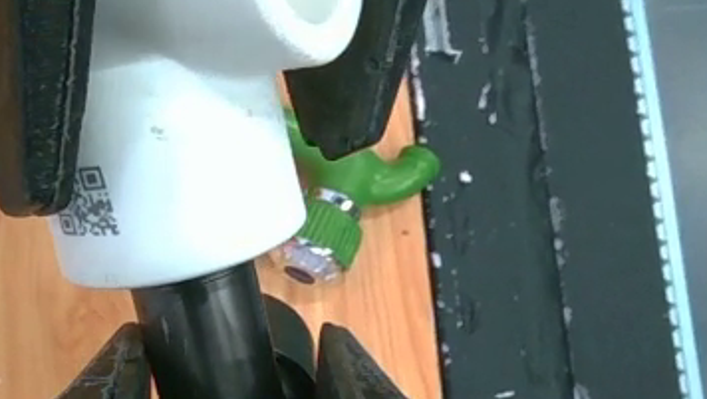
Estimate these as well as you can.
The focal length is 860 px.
Relative to the camera, pixel column 74, row 10 sits at a depth of 0.090 m.
Of pixel column 116, row 98 and pixel column 425, row 147, the one farther from the camera is pixel column 425, row 147.
In this photo, of pixel column 664, row 243 and pixel column 199, row 266, the one closer to the camera is pixel column 199, row 266.
Taking depth into account, pixel column 422, row 288 and pixel column 116, row 98 are 0.324 m apart.
Looking through the camera, pixel column 422, row 288 is about 0.416 m away.
Looking through the camera, pixel column 396, row 175 is about 0.403 m away.
